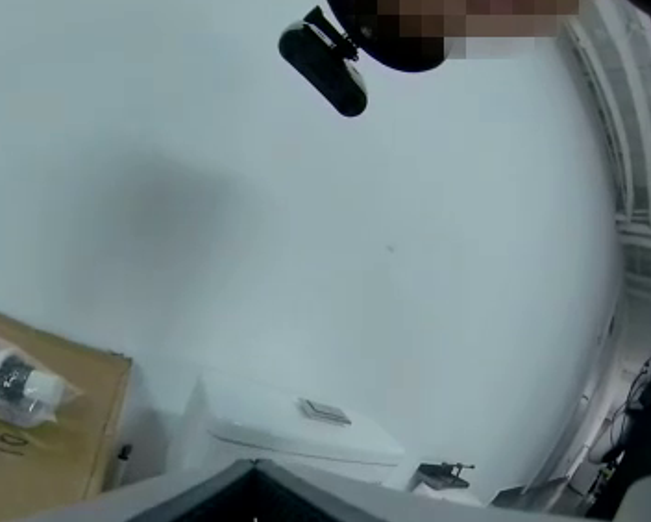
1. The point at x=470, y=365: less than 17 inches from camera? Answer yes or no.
No
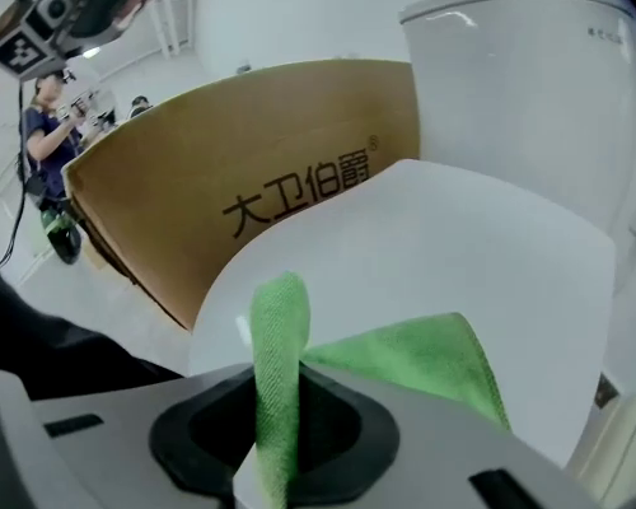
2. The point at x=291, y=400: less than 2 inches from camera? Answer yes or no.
No
